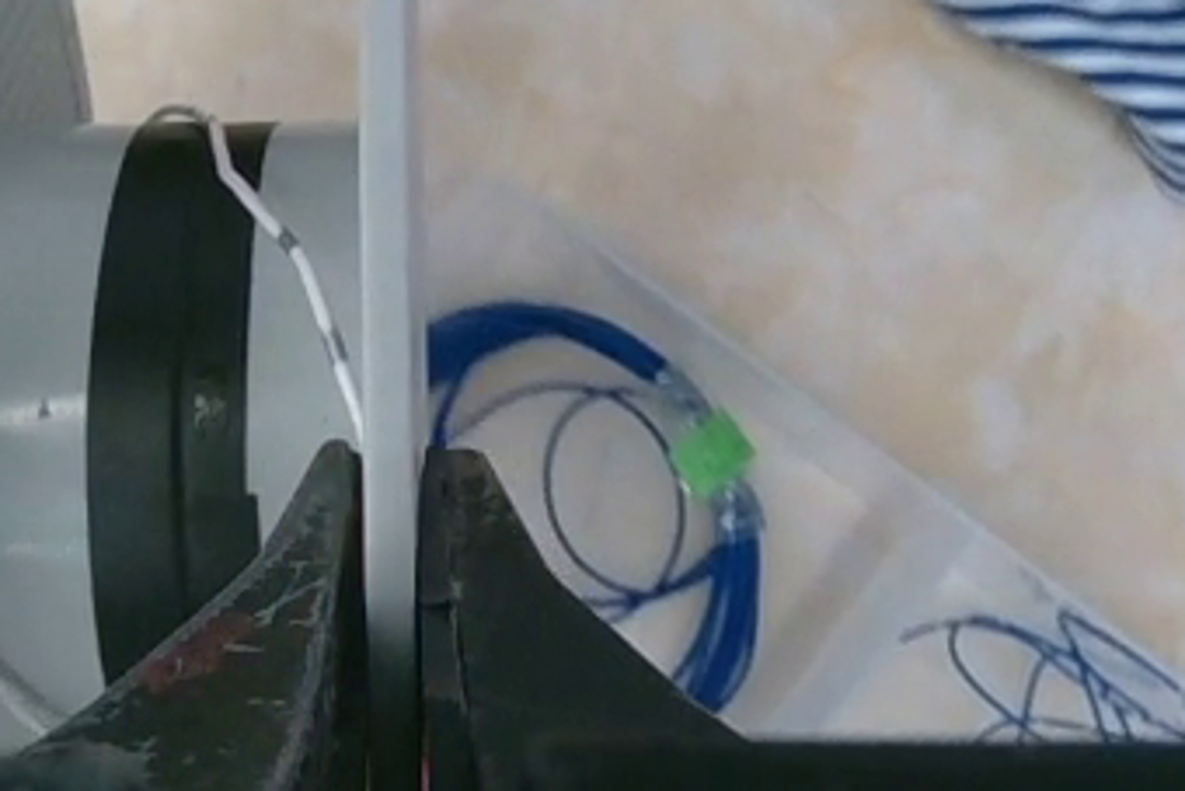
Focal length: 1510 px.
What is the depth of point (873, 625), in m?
0.401
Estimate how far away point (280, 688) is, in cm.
8.6
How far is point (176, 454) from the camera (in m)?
0.160
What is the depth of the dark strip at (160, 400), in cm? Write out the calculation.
Actual size ≈ 1.6 cm
Edge pixels: (88, 400), (242, 400)
Apparent size = 242 - 88 = 154 px
Distance from the camera = focal length * actual size / apparent size = 1510 * 1.6 / 154 = 15.7 cm
